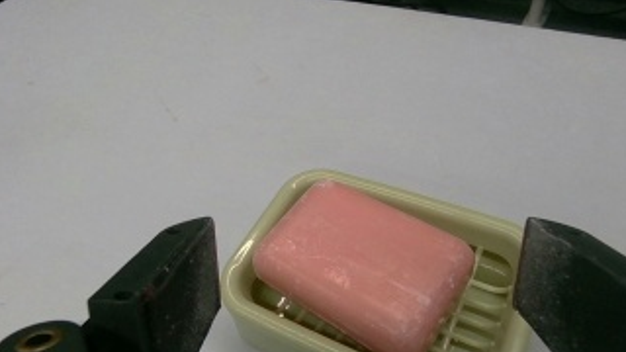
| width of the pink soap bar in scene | 52 mm |
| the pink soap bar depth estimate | 160 mm |
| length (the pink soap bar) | 76 mm |
